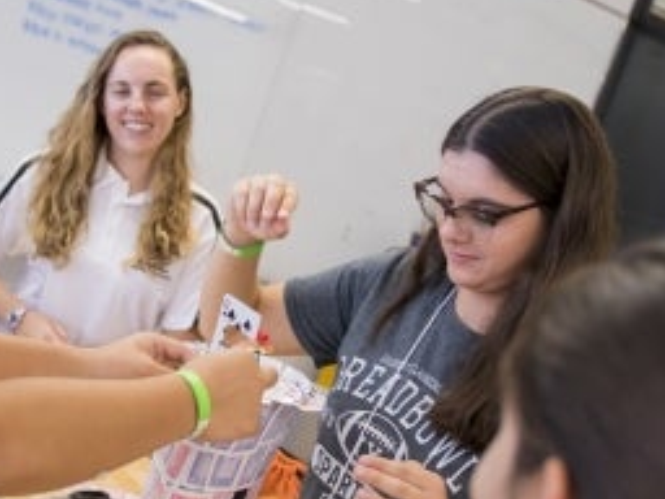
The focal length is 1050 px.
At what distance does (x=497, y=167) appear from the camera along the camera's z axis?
1564 millimetres

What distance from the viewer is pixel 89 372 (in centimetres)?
144

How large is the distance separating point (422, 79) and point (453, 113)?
0.21m

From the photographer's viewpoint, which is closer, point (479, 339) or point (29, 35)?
point (479, 339)

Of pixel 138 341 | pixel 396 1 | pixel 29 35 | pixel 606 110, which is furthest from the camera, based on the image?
pixel 606 110

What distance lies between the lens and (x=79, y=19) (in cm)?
370

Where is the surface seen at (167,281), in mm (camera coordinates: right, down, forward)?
(-412, 81, 2573)

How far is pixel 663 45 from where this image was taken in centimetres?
505

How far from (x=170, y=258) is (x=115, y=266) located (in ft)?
0.45

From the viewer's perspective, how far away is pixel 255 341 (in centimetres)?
139

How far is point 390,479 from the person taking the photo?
127 centimetres

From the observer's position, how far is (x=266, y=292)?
1.91 meters

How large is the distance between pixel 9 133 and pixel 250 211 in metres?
2.23

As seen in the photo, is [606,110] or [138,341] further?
[606,110]

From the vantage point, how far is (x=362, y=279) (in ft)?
6.02

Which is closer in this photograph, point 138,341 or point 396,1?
point 138,341

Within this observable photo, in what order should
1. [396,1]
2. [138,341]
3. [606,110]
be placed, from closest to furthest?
[138,341] < [396,1] < [606,110]

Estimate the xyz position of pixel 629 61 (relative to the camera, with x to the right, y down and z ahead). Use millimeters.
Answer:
(1373, -875, 5069)

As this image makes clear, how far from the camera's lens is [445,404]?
1498 mm

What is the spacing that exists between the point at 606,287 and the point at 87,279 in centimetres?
196

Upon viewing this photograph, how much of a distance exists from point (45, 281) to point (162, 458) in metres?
1.37

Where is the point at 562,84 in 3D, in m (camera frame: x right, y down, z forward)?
(1.00, -0.73, 4.76)

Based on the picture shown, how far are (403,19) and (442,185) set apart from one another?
9.41 feet
